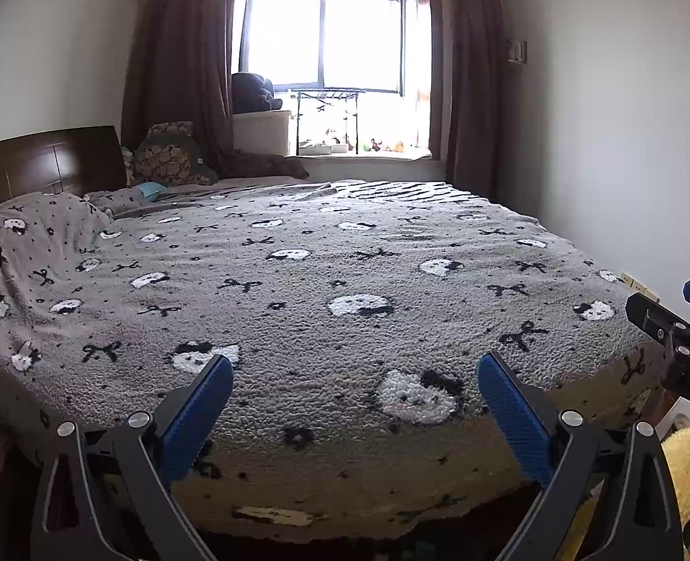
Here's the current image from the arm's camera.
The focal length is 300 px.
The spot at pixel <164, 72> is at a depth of 1327 mm.
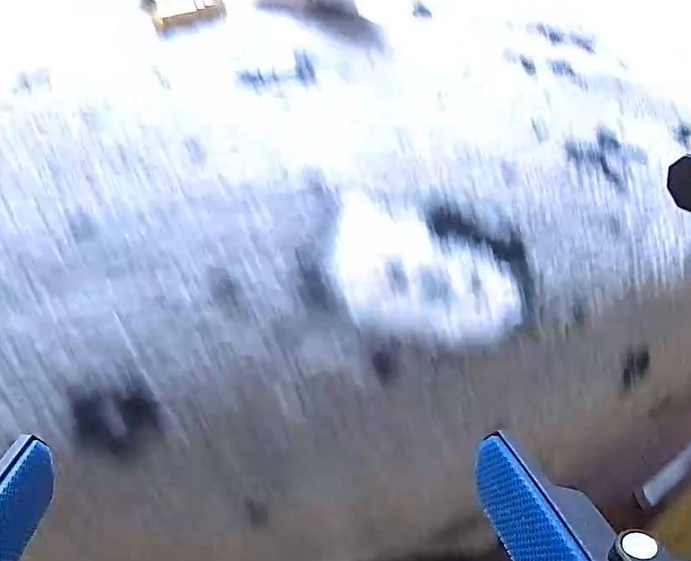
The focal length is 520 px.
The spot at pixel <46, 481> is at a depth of 100 mm.
